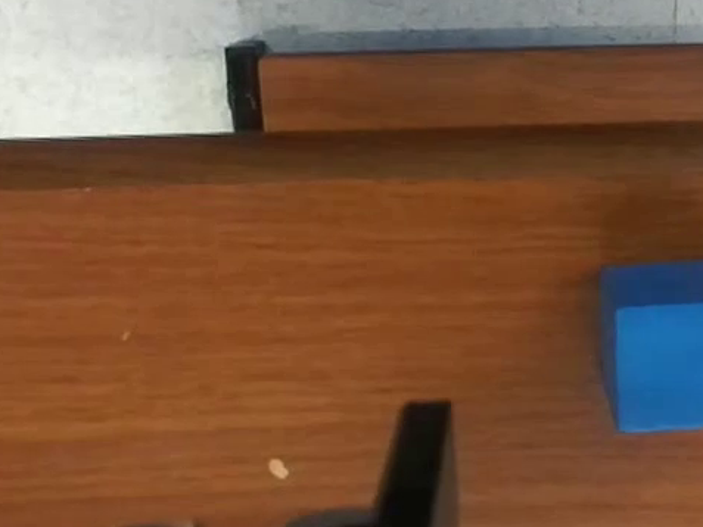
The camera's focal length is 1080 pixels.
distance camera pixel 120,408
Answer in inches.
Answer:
10.6 in, roughly.
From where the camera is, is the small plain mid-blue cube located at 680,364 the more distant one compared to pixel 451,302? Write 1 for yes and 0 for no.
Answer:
0
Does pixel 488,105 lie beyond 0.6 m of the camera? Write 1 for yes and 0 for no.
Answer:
1
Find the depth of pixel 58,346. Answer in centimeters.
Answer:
26.6 cm from the camera.
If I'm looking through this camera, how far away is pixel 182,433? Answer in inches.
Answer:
Close to 10.6 in.
